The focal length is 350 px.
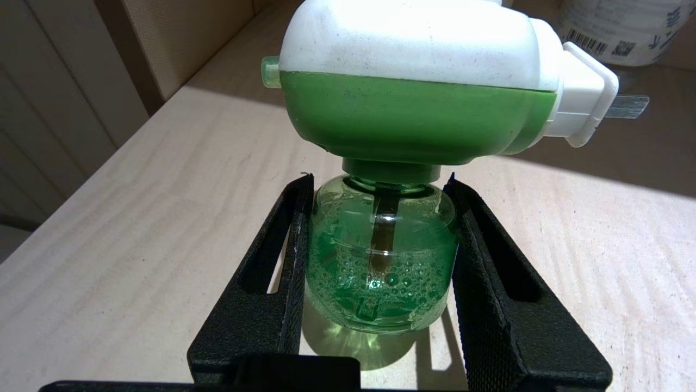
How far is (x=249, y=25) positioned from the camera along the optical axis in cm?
27.9

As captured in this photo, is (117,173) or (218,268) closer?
(218,268)

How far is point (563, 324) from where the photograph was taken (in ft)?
0.246

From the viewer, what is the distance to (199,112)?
20.8cm

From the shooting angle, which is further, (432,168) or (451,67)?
(432,168)

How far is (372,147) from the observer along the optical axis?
9.3cm

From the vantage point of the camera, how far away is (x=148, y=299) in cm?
13.6

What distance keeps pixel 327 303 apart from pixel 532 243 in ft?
0.342

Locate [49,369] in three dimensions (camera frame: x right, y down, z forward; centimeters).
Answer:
(-10.1, 5.7, 11.9)

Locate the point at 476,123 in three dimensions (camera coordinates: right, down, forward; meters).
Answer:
(0.031, -0.019, 0.085)

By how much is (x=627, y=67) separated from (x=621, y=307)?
0.163m

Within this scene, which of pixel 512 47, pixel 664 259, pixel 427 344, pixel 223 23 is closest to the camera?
pixel 512 47

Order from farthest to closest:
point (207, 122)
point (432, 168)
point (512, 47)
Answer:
point (207, 122)
point (432, 168)
point (512, 47)

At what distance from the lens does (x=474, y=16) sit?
83 mm

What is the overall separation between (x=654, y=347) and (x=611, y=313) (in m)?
0.017

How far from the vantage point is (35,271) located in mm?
141

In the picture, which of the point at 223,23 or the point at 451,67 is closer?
the point at 451,67

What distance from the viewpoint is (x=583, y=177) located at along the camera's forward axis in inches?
7.44

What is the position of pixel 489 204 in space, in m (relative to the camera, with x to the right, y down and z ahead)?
(0.070, 0.002, 0.174)

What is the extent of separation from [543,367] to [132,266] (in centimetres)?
14.7

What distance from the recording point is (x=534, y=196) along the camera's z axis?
17.9 centimetres

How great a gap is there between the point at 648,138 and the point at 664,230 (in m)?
0.075
